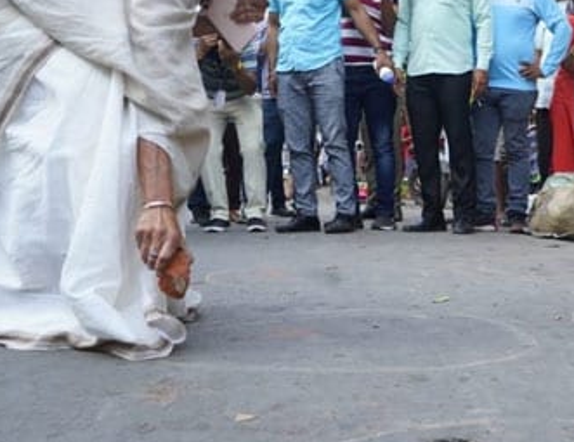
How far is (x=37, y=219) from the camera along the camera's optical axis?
3056 mm

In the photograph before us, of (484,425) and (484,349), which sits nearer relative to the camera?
(484,425)

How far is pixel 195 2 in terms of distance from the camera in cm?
309

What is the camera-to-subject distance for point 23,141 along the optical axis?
10.1 feet

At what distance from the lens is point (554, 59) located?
7452mm

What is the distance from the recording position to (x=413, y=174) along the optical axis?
493 inches

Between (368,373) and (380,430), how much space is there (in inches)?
20.3

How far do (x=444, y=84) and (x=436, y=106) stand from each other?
0.66 feet

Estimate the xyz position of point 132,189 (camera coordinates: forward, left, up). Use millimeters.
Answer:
(3017, 387, 80)

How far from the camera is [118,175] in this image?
296cm

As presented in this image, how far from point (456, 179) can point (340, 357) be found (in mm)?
4426

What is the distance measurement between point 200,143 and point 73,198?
354 mm

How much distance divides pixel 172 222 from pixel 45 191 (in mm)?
409

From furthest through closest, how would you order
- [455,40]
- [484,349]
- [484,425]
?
[455,40]
[484,349]
[484,425]

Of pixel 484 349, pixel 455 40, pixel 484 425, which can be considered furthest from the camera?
pixel 455 40

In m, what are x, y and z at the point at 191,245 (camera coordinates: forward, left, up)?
(6.40, 0.51, -0.13)

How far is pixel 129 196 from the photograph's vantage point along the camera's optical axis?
9.87ft

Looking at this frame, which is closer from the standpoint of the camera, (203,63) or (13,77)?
(13,77)

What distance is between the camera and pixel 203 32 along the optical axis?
3694 mm

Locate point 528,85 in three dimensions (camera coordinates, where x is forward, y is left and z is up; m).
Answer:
(7.34, -1.53, 0.86)

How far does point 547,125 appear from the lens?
8.56m

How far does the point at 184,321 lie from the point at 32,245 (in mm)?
634

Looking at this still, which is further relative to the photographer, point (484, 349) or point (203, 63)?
point (203, 63)
